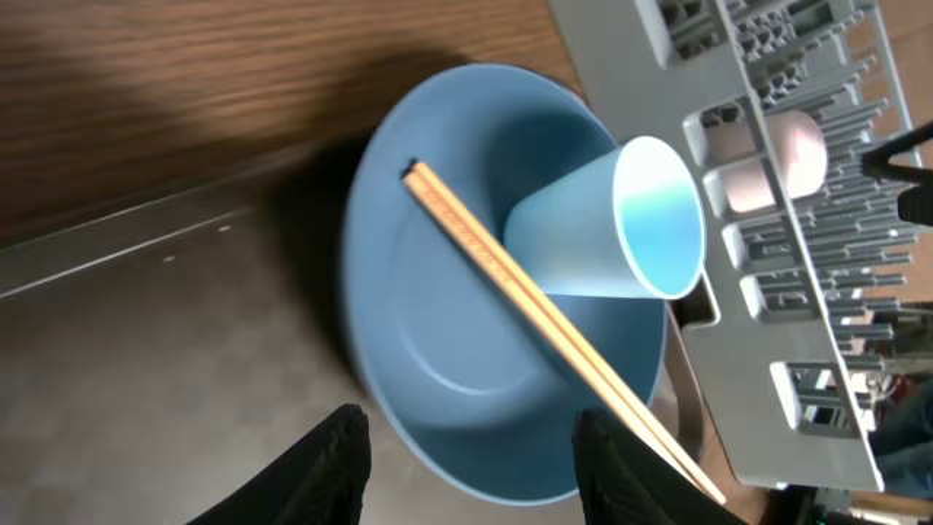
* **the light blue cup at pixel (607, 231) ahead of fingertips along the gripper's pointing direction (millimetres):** 116
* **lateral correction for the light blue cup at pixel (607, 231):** right
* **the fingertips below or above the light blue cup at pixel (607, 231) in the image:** below
